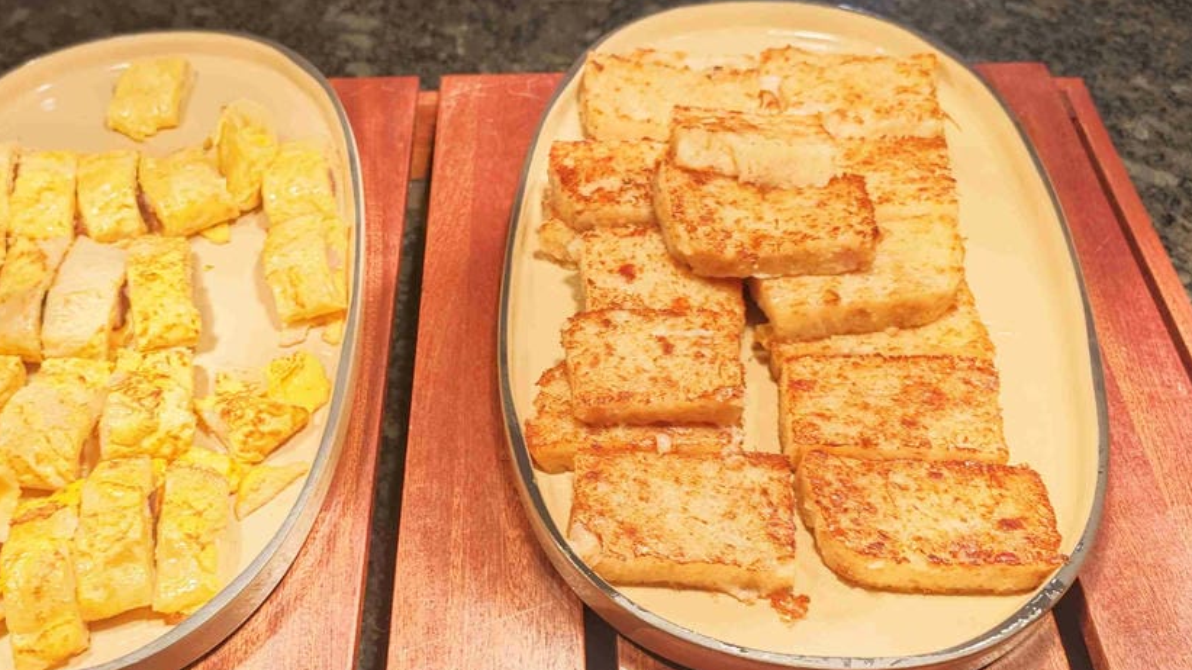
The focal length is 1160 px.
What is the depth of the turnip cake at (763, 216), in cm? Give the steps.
Edges: (655, 213), (878, 232)
Physical size ≈ 8.9 cm
Size in pixels = √((878 - 655)² + (232 - 213)²) = 224 px
Depth = focal length · physical size / size in pixels = 1160 · 8.9 / 224 = 46.1 cm
